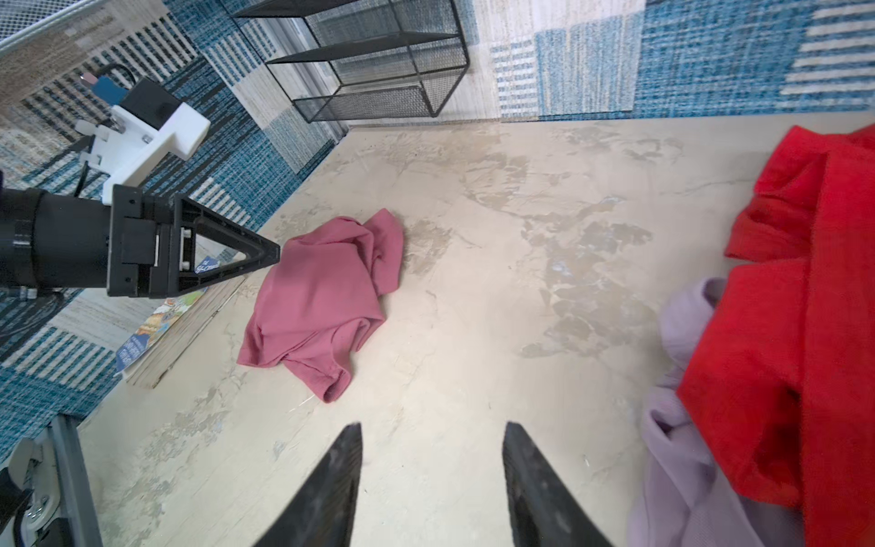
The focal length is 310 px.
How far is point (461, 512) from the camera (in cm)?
23.4
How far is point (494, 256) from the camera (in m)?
0.362
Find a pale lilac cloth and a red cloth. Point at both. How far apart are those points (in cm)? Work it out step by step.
Pale lilac cloth: at (688, 511), depth ≈ 18.5 cm
Red cloth: at (776, 394), depth ≈ 14.8 cm
Difference across the image ≈ 8.1 cm
Depth difference = 18.5 - 14.8 = 3.7 cm
Distance = √(difference across the image² + depth difference²) = √(8.1² + 3.7²) = 8.9 cm
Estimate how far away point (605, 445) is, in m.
0.225
